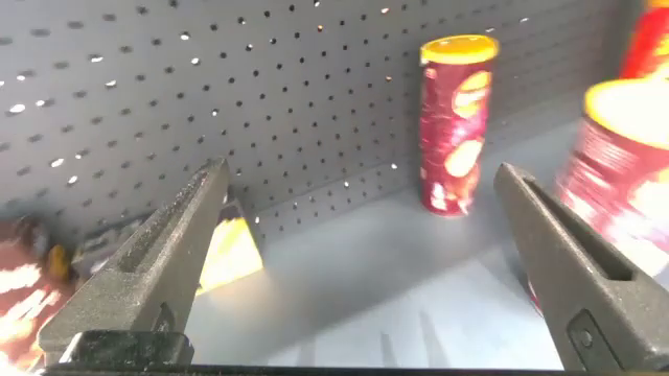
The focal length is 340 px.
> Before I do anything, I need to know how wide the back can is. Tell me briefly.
0.077 m or so.
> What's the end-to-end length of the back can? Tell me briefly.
Around 0.211 m long.
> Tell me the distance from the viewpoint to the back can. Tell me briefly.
Maybe 0.368 m.
